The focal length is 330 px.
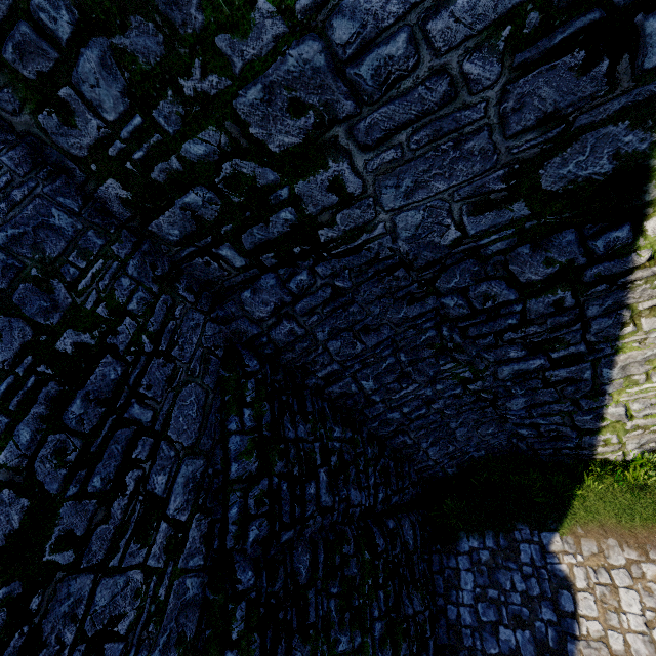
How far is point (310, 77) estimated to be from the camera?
3113 mm

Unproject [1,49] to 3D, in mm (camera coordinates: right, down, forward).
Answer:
(-3173, -2704, 3188)

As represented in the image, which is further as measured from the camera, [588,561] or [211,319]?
[588,561]

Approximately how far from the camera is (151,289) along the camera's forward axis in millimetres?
4852

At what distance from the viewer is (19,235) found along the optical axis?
368cm

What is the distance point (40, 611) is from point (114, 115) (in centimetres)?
501

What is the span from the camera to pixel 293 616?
16.1 ft

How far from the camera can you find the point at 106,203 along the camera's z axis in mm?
4523

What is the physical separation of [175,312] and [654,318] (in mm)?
7019

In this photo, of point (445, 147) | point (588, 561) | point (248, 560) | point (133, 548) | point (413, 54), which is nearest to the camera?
point (413, 54)

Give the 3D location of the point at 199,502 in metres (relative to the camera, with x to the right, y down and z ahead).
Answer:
(-1.82, 2.47, 4.64)

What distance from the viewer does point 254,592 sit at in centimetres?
458

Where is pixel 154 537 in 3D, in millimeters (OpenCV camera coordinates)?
(-2144, 2586, 4047)

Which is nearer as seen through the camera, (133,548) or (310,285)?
(133,548)

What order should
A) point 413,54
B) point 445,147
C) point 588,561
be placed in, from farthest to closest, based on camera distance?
point 588,561
point 445,147
point 413,54

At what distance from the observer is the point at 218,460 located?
499cm

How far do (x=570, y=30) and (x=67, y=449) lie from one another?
242 inches

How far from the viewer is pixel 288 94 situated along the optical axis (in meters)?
3.25

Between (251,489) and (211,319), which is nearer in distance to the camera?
(251,489)

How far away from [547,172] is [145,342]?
17.7 ft

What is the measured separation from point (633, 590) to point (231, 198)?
938 cm

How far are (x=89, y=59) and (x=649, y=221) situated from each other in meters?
6.27

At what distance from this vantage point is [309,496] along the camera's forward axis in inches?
220
